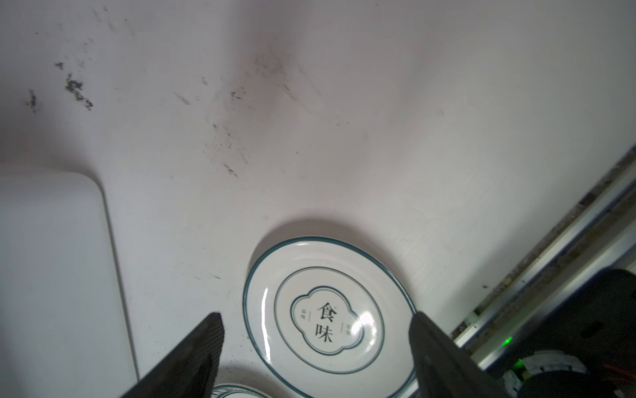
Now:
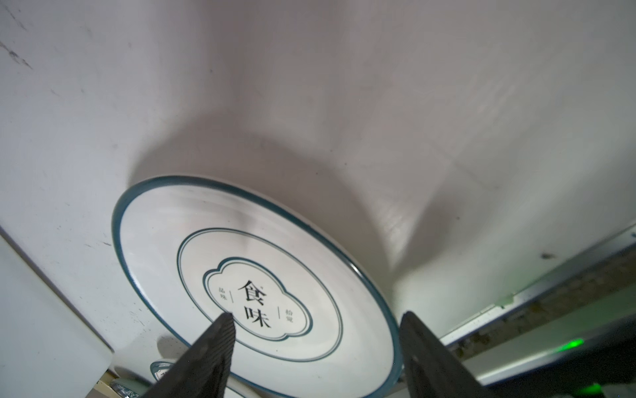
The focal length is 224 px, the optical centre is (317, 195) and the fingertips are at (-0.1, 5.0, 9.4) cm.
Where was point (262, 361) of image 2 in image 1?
[318, 376]
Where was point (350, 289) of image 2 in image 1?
[395, 304]
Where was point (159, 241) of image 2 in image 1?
[270, 280]
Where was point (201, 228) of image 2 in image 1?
[302, 267]
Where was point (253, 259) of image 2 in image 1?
[335, 286]
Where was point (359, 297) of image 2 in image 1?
[401, 311]
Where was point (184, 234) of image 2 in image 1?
[289, 272]
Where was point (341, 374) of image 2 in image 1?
[378, 380]
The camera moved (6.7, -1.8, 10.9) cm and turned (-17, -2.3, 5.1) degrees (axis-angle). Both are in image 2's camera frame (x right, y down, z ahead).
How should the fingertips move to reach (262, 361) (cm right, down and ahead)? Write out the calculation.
Same point in image 1: (318, 376)
Lens distortion: small
Without the rotation = (318, 376) rotated by (17, 2.3, -5.1) degrees = (337, 285)
Shift in y = 285 - 361 = -76 px
Pixels from centre = 285 - 195 = 90 px
Depth = (focal length * move down - pixels from centre * move ahead) / shift = (224 * (-1.8) - 90 * 10.9) / (-76) = (-403.2 - 981) / (-76) = -1384.2 / (-76) = 18.2 cm
Right of the camera ≈ -4.4 cm
Down from the camera ≈ 12.7 cm
From the fingertips = (right, down, depth) - fingertips = (-4.4, 12.7, 18.2) - (-0.1, 5.0, 9.4) = (-4.3, 7.7, 8.8) cm
If I closed now, would that point be between the fingertips? no
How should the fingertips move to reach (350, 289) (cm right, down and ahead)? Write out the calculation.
Same point in image 1: (395, 304)
Lens distortion: small, but non-square pixels can throw off triangulation
Estimated depth ≈ 10.5 cm
Right of the camera ≈ 1.6 cm
Down from the camera ≈ 4.1 cm
From the fingertips = (right, down, depth) - fingertips = (1.6, 4.1, 10.5) - (-0.1, 5.0, 9.4) = (1.7, -0.9, 1.1) cm
If I closed now, would that point be between the fingertips? maybe
